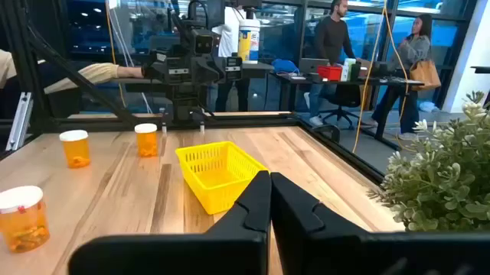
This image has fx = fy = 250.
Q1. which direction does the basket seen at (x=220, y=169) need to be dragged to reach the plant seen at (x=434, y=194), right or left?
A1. right

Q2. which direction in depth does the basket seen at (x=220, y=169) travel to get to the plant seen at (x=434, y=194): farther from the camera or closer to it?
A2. closer

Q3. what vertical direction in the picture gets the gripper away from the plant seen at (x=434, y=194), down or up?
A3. up

